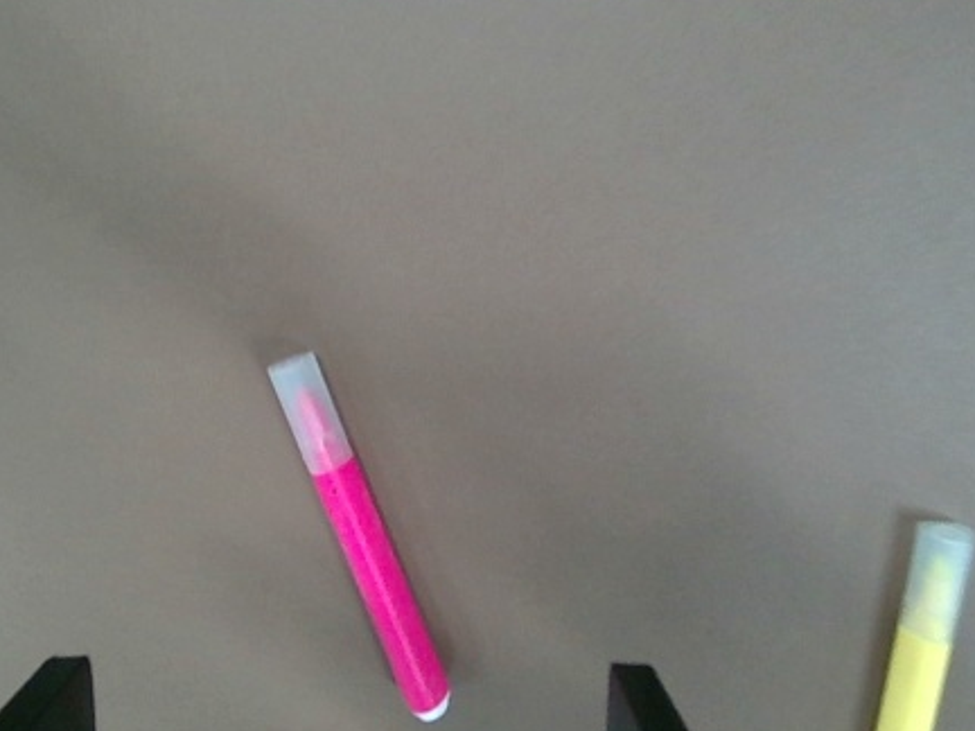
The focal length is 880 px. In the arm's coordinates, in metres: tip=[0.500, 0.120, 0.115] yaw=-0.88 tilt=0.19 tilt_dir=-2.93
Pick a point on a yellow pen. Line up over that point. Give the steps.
Yellow pen: pixel (908, 702)
Going straight down, the gripper lands at: (410, 455)
Gap right in the image ≈ 0.157 m
Gap up in the image ≈ -0.078 m
Image right, in the arm's axes = (cos(yaw), sin(yaw)) = (cos(-0.88), sin(-0.88)) = (0.637, -0.771)
Image up, in the arm's axes = (-sin(yaw), cos(yaw)) = (0.771, 0.637)
Move = gap right * image right + gap up * image up = 0.157 * (0.637, -0.771) + (-0.078) * (0.771, 0.637) = (0.040, -0.171) m
New position = tip + move = (0.500, 0.120) + (0.040, -0.171) = (0.540, -0.051) m
Length of the move = sqrt(0.040^2 + (-0.171)^2) = 0.176 m
Lined up to begin with (within 0.02 m)? 0.176 >= 0.02, so no
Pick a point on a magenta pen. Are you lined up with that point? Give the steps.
Magenta pen: pixel (359, 538)
Going straight down, the gripper lands at: (410, 455)
Gap right in the image ≈ -0.014 m
Gap up in the image ≈ -0.022 m
Image right, in the arm's axes = (cos(yaw), sin(yaw)) = (cos(-0.88), sin(-0.88)) = (0.637, -0.771)
Image up, in the arm's axes = (-sin(yaw), cos(yaw)) = (0.771, 0.637)
Move = gap right * image right + gap up * image up = -0.014 * (0.637, -0.771) + (-0.022) * (0.771, 0.637) = (-0.026, -0.003) m
New position = tip + move = (0.500, 0.120) + (-0.026, -0.003) = (0.474, 0.117) m
Length of the move = sqrt((-0.026)^2 + (-0.003)^2) = 0.026 m
Lined up (within 0.02 m)? 0.026 >= 0.02, so no
